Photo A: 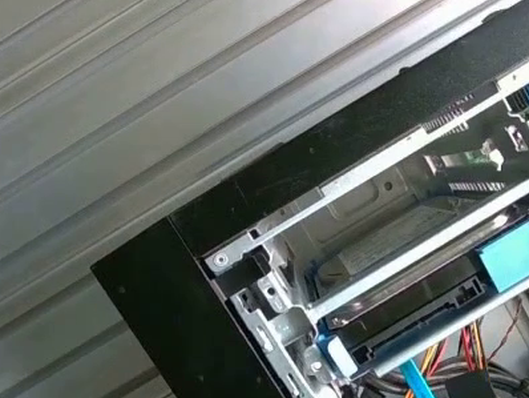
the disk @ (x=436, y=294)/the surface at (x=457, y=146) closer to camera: disk @ (x=436, y=294)
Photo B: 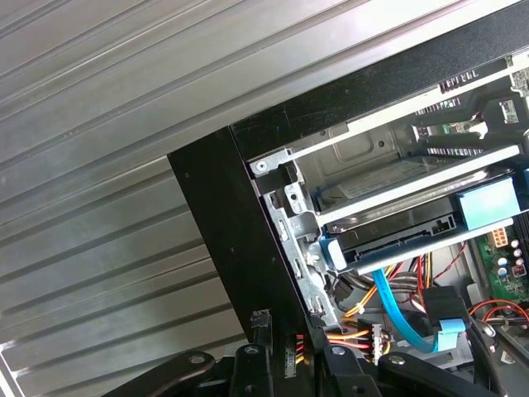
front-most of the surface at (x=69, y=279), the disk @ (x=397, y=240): disk @ (x=397, y=240)
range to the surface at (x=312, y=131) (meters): 0.157
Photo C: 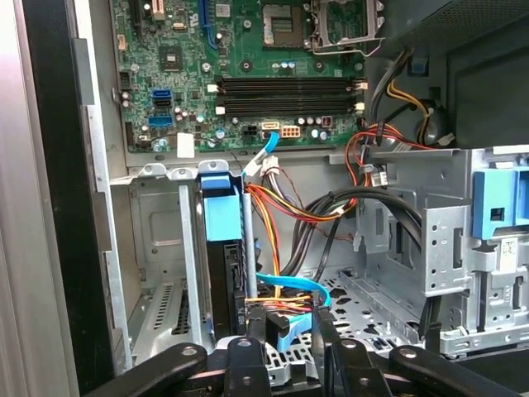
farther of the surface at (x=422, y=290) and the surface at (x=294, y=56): surface at (x=294, y=56)
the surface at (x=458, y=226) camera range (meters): 0.222
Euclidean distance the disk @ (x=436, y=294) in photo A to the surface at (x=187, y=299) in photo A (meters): 0.103
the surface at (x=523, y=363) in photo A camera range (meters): 0.367
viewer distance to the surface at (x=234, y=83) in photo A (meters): 0.375
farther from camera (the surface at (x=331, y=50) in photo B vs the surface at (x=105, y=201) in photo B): surface at (x=105, y=201) in photo B
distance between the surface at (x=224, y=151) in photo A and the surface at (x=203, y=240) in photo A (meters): 0.184
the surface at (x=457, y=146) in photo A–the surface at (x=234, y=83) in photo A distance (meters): 0.161
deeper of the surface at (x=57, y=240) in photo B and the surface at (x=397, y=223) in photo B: surface at (x=57, y=240) in photo B
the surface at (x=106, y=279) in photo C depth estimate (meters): 0.178
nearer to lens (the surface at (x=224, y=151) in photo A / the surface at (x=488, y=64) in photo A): surface at (x=488, y=64) in photo A
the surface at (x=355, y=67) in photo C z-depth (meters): 0.346
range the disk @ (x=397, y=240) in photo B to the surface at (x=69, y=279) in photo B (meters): 0.380
